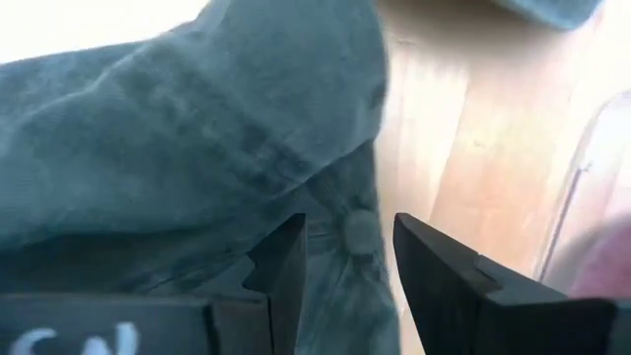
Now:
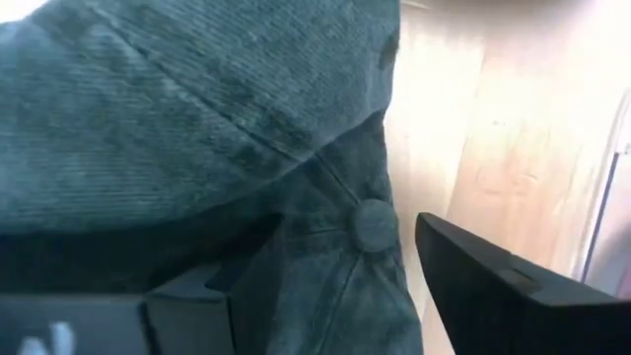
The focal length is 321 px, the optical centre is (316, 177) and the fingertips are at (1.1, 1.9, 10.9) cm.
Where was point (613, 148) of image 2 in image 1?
[575, 169]
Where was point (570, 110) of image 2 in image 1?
[540, 137]
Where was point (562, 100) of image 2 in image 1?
[534, 128]
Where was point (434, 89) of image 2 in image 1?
[422, 114]
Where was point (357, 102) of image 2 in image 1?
[348, 136]
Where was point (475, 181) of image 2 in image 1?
[455, 195]
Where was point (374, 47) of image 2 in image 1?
[365, 95]
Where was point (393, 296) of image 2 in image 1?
[377, 293]
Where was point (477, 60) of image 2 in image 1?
[461, 91]
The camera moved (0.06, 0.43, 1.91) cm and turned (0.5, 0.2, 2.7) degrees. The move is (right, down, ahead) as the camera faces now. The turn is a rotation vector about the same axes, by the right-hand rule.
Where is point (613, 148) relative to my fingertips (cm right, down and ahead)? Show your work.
Same point in image 1: (575, 169)
Lens distortion: small
With the camera's turn undone = (575, 169) rotated by (-0.5, -0.2, -2.7) degrees = (572, 160)
Shift in x = 572 - 613 = -41 px
Pixels from centre = 572 - 316 = 256 px
Depth = (focal length * move right - pixels from centre * move ahead) / shift = (321 * 0.06 - 256 * 1.91) / (-41) = (19.26 - 488.96) / (-41) = -469.7 / (-41) = 11.5 cm
Right of the camera: about 10.8 cm
Down from the camera: about -1.0 cm
Offset = (right, down, depth) - fingertips = (10.8, -1.0, 11.5) - (1.1, 1.9, 10.9) = (9.7, -2.9, 0.6) cm
Between the fingers? no
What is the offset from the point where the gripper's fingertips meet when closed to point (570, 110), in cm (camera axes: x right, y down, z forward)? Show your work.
Same point in image 1: (540, 137)
Lens distortion: small
With the camera's turn undone = (540, 137) rotated by (-0.5, -0.2, -2.7) degrees = (536, 129)
Shift in x = 536 - 570 = -34 px
Pixels from centre = 536 - 316 = 220 px
Depth = (focal length * move right - pixels from centre * move ahead) / shift = (321 * 0.06 - 220 * 1.91) / (-34) = (19.26 - 420.2) / (-34) = -400.94 / (-34) = 11.8 cm
Right of the camera: about 9.5 cm
Down from the camera: about -2.5 cm
Offset = (right, down, depth) - fingertips = (9.5, -2.5, 11.8) - (1.1, 1.9, 10.9) = (8.4, -4.4, 0.9) cm
Between the fingers? no
